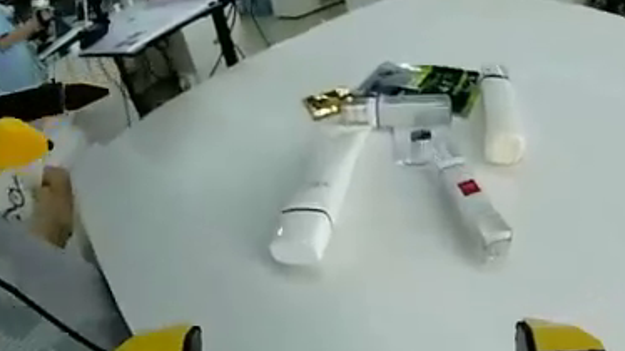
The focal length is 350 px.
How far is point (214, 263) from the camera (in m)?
0.277
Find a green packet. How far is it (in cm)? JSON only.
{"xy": [393, 79], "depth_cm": 48.4}
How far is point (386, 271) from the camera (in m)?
0.253
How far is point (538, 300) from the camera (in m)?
0.213
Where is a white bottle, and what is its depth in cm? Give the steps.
Position in the image: (308, 218)
Edges: (301, 187), (342, 202)
Size in pixels = sqrt((342 - 301)**2 + (202 - 187)**2) = 44 px
Physical size ~ 3.6 cm
Depth = focal length * physical size / size in pixels = 350 * 3.6 / 44 = 28.6 cm
